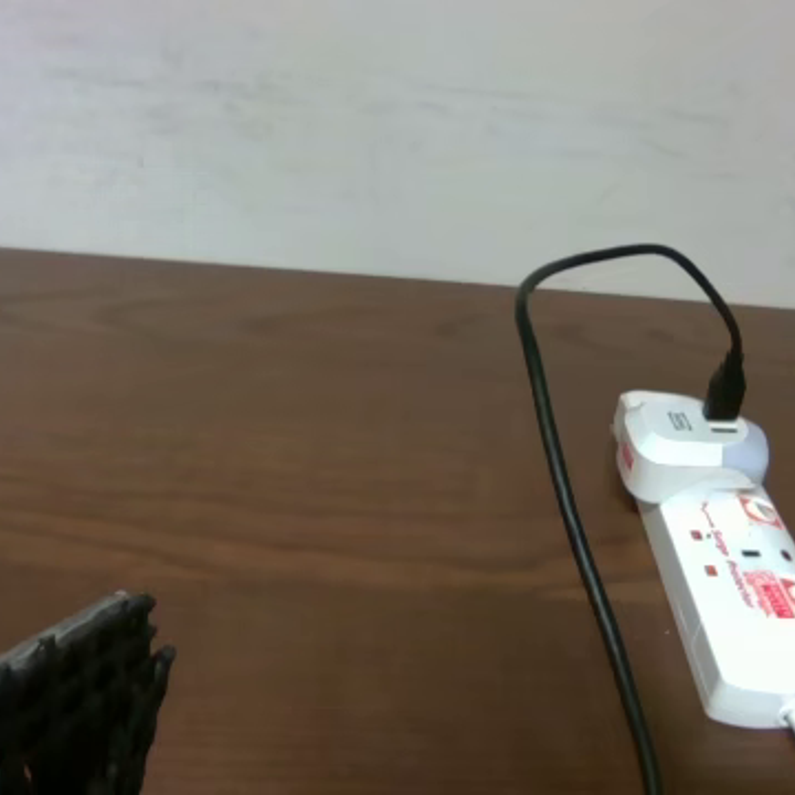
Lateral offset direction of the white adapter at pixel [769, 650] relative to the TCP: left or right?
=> Right.
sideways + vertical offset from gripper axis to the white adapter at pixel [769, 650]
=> Right by 10.5 cm; down by 12.9 cm.
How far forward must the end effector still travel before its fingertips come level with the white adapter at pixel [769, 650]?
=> ~13.4 cm.
